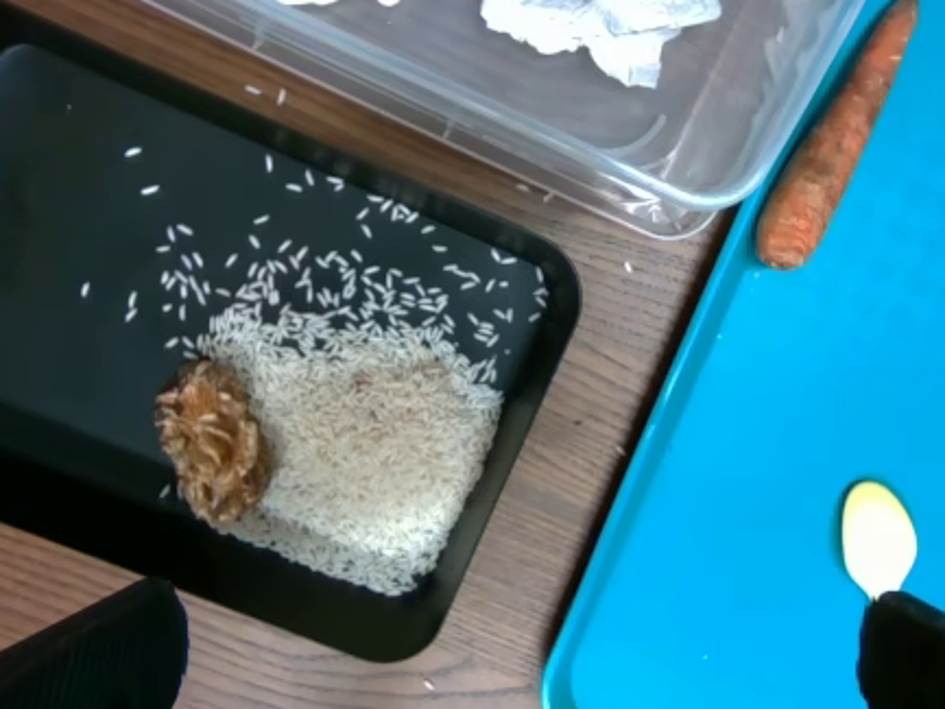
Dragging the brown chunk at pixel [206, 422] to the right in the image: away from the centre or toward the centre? toward the centre
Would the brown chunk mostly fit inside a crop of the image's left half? yes
